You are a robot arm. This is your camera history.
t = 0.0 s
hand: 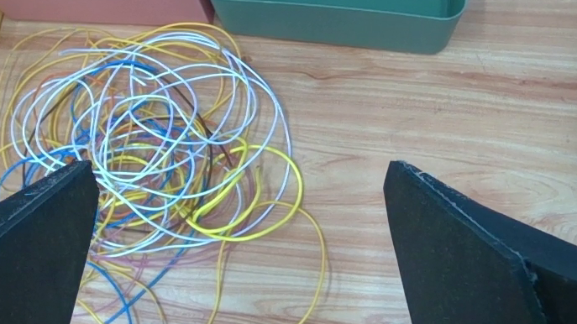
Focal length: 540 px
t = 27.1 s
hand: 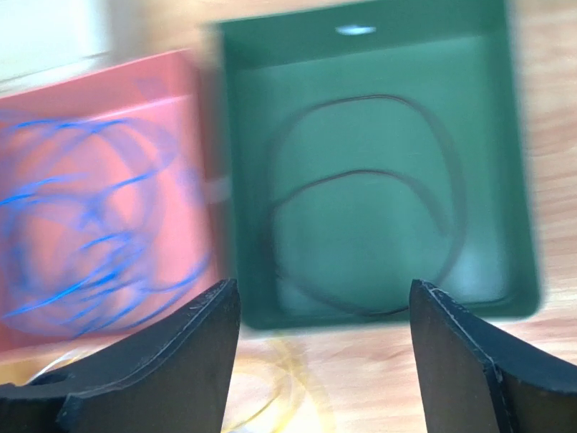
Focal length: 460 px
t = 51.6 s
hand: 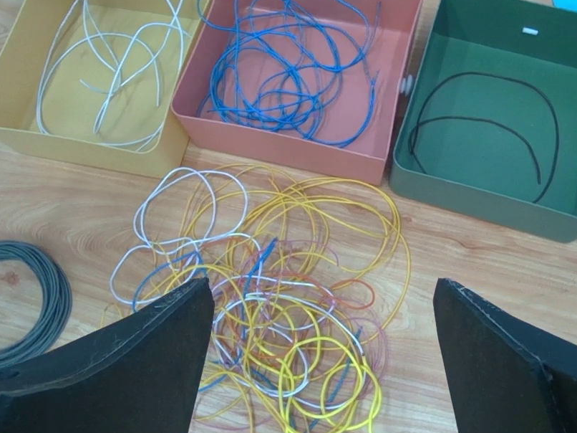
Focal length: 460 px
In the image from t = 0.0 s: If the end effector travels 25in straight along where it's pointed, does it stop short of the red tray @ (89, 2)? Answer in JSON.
{"answer": false}
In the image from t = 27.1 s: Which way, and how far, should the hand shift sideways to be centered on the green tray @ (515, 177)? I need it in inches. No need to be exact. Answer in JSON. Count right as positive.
{"right_in": 5}
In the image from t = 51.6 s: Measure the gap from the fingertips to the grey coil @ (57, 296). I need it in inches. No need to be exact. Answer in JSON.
{"answer_in": 14}
